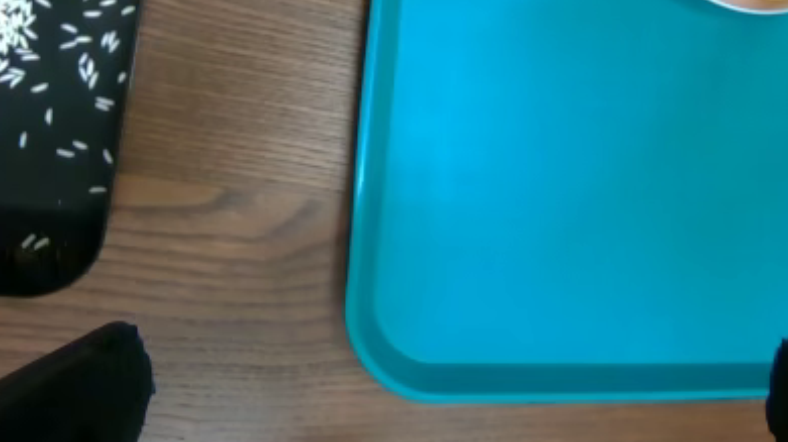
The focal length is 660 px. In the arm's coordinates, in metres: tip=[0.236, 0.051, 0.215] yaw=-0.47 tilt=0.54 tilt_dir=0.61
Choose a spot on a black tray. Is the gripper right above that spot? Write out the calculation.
Black tray: at (21, 188)
Spot straight below the gripper: (330, 201)
Gap right in the picture ≈ -0.128 m
Gap up in the picture ≈ 0.008 m
Picture right, in the arm's axes = (cos(yaw), sin(yaw)) = (cos(-0.47), sin(-0.47)) = (0.892, -0.453)
Picture up, in the arm's axes = (-sin(yaw), cos(yaw)) = (0.453, 0.892)
Move = gap right × picture right + gap up × picture up = -0.128 × (0.892, -0.453) + 0.008 × (0.453, 0.892) = (-0.111, 0.065) m
Target = tip + move = (0.236, 0.051) + (-0.111, 0.065) = (0.125, 0.116) m
Distance to move = √((-0.111)² + 0.065²) = 0.129 m
Lined up (within 0.02 m)? 0.129 ≥ 0.02, so no
